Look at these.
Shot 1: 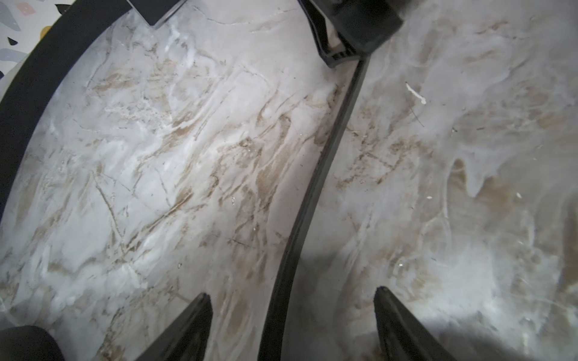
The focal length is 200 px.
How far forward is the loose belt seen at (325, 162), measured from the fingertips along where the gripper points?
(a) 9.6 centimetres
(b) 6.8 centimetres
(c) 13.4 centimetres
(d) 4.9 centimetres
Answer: (b) 6.8 centimetres
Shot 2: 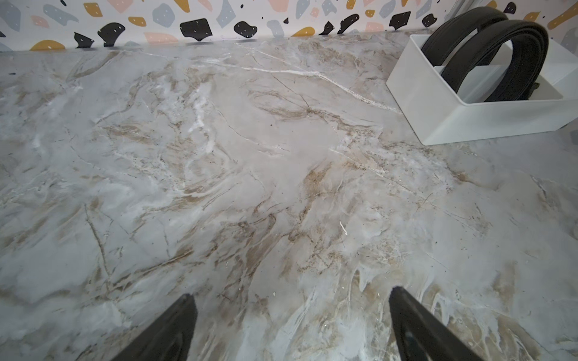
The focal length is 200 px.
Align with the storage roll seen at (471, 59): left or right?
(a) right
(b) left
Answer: (a) right
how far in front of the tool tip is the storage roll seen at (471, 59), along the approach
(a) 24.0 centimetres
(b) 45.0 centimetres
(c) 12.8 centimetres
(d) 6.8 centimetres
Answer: (a) 24.0 centimetres
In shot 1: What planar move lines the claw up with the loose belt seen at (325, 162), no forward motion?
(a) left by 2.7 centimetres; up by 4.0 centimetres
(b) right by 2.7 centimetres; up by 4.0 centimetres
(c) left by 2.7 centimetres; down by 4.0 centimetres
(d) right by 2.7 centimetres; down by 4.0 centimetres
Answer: (b) right by 2.7 centimetres; up by 4.0 centimetres
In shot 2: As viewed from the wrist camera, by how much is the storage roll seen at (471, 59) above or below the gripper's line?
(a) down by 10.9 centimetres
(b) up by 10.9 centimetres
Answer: (b) up by 10.9 centimetres
